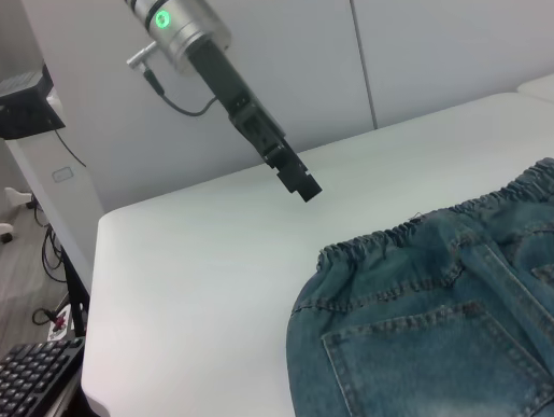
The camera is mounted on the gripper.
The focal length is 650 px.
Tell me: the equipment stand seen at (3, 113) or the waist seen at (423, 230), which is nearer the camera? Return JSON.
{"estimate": "waist"}
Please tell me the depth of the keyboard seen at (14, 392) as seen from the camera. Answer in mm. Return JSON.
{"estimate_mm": 747}
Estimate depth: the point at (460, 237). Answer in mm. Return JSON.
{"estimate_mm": 512}
